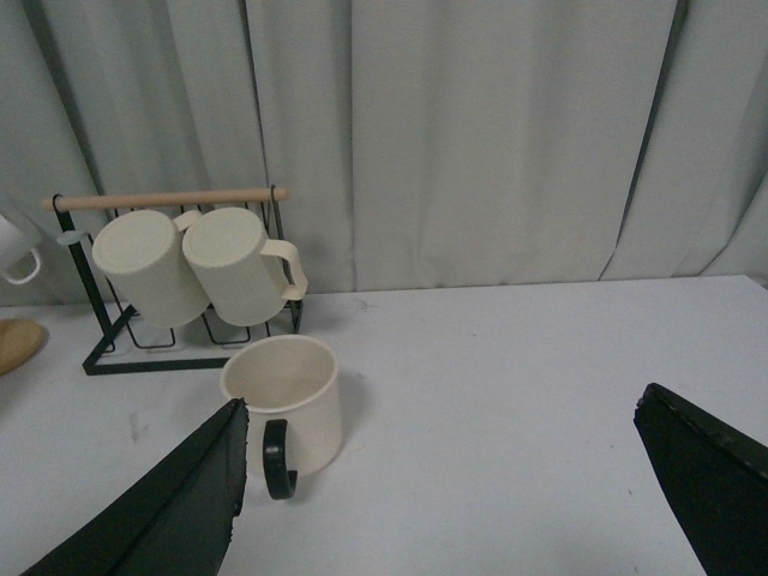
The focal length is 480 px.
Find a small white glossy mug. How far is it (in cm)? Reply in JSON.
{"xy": [137, 249], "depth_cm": 42.3}
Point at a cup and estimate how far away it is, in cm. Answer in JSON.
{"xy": [283, 377], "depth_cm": 44.1}
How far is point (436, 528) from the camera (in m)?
0.354
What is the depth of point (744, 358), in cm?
51.6
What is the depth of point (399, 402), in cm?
47.2
